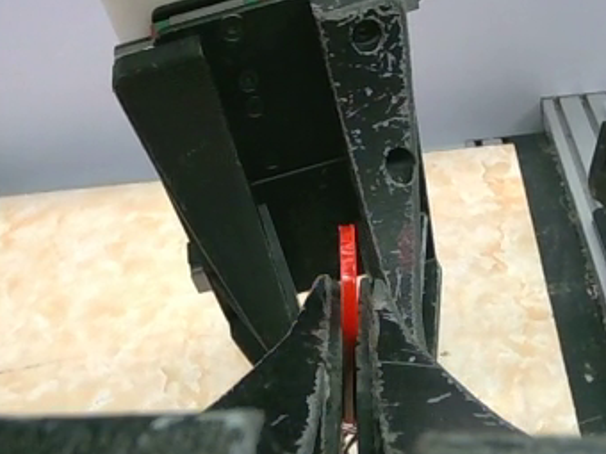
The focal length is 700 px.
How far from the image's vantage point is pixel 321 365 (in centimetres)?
9.9

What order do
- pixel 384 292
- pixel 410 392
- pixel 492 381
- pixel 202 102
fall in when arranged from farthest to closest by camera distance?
1. pixel 492 381
2. pixel 202 102
3. pixel 384 292
4. pixel 410 392

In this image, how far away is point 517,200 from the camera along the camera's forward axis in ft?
2.125

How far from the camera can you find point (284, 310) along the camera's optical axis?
173mm

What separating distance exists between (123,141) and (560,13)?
53.3 centimetres

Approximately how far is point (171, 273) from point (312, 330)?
1.858 ft

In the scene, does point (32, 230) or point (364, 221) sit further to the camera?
point (32, 230)

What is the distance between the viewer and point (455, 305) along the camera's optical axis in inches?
22.00

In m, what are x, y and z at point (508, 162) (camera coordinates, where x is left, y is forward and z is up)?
(-0.210, 0.697, 0.065)

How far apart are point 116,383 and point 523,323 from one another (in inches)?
12.78

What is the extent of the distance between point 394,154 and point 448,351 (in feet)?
1.247

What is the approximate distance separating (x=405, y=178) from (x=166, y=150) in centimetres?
5.8

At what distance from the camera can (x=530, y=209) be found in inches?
25.42

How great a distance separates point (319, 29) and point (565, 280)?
0.468 meters

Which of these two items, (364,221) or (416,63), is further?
(416,63)

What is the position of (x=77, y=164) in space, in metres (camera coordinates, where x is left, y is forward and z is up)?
(0.285, 0.903, 0.080)

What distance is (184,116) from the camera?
16.2 centimetres

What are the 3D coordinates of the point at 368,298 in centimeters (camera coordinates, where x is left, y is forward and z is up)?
(-1.3, 13.5, -1.4)

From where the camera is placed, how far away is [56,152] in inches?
35.24

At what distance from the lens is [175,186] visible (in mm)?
167

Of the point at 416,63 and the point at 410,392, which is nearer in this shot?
the point at 410,392

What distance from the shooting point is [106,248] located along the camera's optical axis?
2.372ft

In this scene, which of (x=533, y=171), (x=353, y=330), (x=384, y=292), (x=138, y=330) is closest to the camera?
(x=353, y=330)
